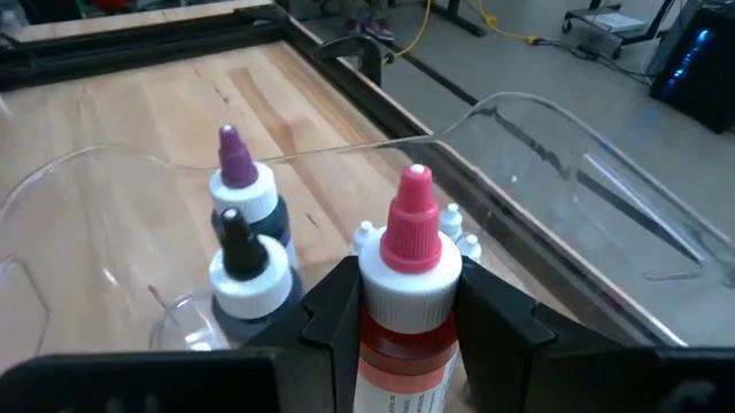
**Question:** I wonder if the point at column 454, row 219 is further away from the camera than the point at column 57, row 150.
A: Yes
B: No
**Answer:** B

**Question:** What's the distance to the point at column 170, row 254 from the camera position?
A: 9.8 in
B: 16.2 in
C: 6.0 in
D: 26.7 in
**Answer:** A

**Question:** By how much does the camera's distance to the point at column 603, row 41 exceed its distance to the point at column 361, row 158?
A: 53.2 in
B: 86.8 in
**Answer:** B

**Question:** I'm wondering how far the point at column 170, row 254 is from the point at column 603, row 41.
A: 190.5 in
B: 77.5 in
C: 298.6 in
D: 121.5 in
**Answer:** D

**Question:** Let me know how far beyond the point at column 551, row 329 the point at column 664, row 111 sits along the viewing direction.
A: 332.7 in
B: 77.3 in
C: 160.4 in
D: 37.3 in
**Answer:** B

